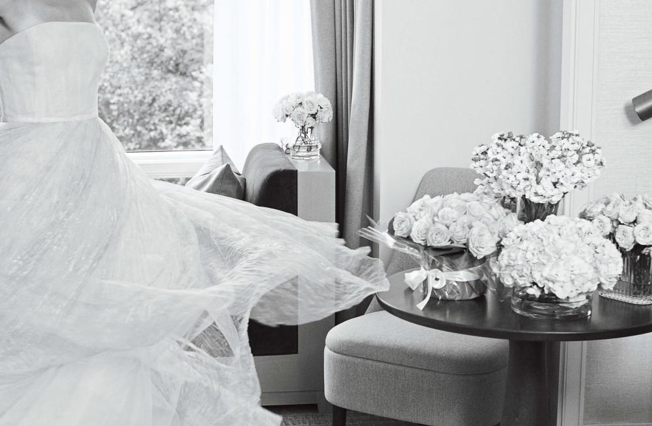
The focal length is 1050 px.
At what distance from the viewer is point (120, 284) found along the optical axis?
2274mm

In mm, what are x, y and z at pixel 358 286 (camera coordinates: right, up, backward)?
(80, -178, -2576)

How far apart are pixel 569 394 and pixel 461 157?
97 centimetres

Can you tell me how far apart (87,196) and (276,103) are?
200 cm

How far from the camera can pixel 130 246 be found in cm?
237

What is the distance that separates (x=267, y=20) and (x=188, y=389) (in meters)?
2.60

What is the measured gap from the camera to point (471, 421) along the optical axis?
336 centimetres

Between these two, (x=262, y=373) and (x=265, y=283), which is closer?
(x=265, y=283)

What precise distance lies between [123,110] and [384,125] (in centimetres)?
162

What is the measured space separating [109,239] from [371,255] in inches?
82.3

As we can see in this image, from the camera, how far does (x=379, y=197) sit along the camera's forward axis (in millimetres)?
4055

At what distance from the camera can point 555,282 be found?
2.53 meters

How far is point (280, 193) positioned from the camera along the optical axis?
3842mm

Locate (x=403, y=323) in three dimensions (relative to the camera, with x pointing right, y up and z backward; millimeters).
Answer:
(264, -376, -3613)

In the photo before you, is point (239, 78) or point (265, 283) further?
point (239, 78)

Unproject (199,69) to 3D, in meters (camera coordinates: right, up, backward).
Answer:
(-0.61, 0.69, -5.03)

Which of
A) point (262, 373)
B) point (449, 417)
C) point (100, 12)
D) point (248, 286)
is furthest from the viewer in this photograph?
point (100, 12)

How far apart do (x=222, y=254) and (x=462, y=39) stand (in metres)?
1.72

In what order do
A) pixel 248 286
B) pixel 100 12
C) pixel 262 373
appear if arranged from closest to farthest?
pixel 248 286 → pixel 262 373 → pixel 100 12

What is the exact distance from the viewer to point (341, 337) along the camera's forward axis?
11.6 ft

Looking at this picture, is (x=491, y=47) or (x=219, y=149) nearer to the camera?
(x=491, y=47)

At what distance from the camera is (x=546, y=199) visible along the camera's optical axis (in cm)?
282

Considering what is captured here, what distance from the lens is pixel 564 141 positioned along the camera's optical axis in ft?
9.25
